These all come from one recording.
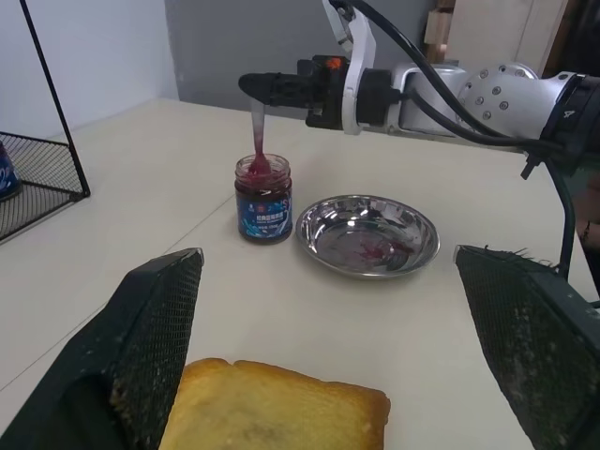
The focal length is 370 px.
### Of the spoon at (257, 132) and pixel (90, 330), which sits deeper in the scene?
spoon at (257, 132)

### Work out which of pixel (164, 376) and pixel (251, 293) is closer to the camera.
pixel (164, 376)

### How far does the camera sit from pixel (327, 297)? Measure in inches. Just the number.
12.7

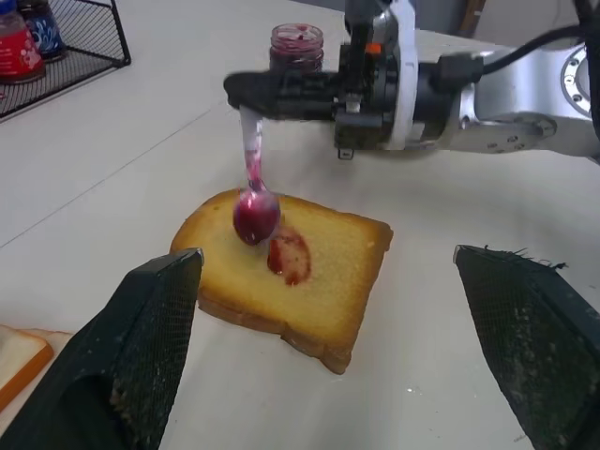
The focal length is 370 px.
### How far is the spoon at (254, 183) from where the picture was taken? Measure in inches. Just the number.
10.2

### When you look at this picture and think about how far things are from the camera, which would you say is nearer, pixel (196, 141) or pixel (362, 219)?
pixel (362, 219)

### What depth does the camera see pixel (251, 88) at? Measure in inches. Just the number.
8.9

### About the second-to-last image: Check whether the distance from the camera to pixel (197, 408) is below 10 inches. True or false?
True.

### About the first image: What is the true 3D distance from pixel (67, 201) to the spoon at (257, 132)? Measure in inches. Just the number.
10.2

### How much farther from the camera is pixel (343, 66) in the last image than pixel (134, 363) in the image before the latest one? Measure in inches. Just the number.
6.4

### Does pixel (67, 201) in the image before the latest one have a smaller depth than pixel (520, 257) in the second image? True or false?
False.

